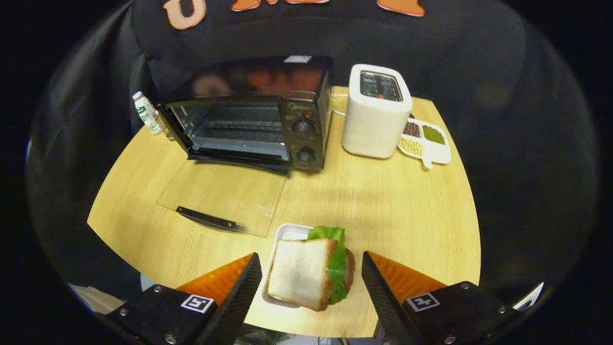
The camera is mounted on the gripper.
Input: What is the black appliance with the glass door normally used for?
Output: It is normally used for toasting or baking food.
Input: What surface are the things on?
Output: A light wooden table
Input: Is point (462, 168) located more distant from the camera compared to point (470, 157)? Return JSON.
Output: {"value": false}
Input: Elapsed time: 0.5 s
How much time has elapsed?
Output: 0.5 s
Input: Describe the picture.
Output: A gripper with orange and black fingers is over a light wooden table holding a sandwich with lettuce on a tray, a black toaster oven with its door open, a white appliance and a small divided dish of food.
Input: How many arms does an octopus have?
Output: Eight arms
